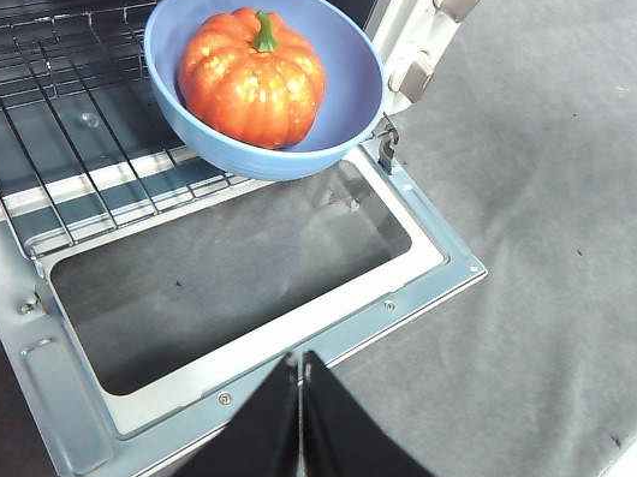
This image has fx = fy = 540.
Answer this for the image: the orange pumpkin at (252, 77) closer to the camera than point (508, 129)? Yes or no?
Yes
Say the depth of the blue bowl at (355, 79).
349 millimeters
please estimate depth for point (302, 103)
315 millimeters
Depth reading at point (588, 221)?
516 millimeters
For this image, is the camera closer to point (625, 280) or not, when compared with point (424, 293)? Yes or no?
No
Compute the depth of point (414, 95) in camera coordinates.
433 millimeters
